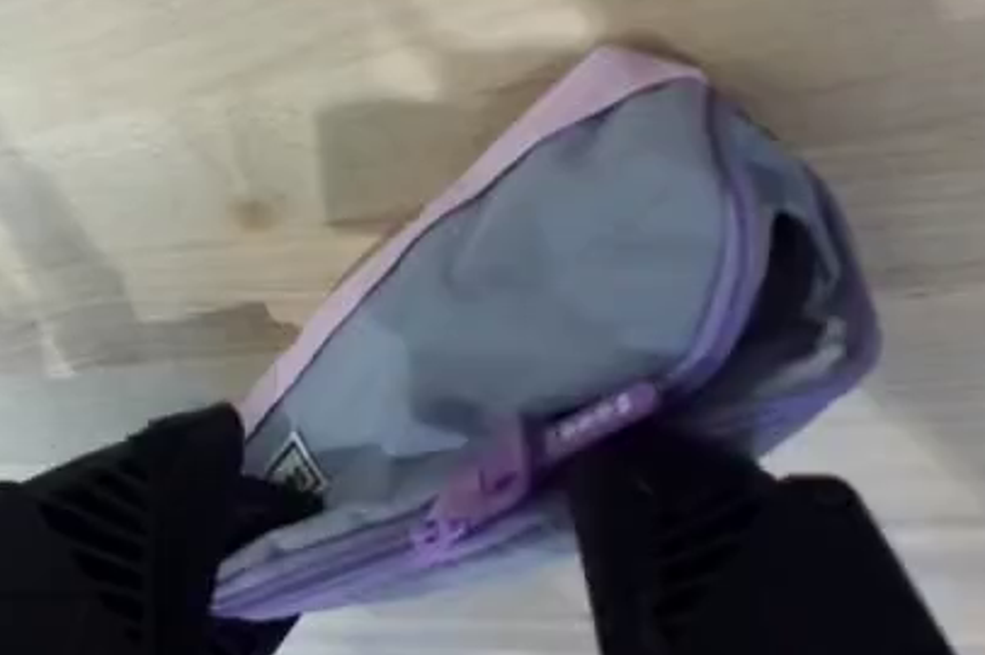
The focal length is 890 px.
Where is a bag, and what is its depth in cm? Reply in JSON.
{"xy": [615, 287], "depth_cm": 18.5}
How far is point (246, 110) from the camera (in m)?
0.264
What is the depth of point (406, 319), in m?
0.230
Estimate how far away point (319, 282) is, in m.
0.293
